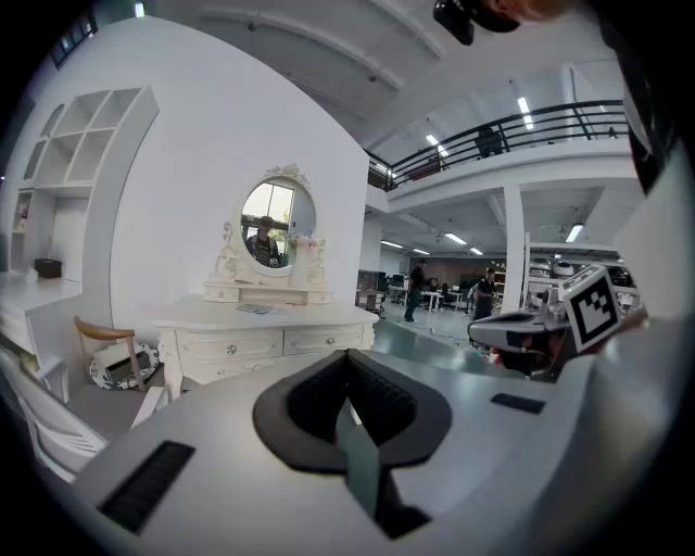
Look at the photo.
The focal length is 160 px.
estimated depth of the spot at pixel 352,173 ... 118 centimeters
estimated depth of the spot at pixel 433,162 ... 261 centimeters
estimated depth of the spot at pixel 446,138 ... 231 centimeters
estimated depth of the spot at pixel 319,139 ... 98 centimeters
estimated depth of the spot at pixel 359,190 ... 125 centimeters
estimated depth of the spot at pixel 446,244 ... 511 centimeters
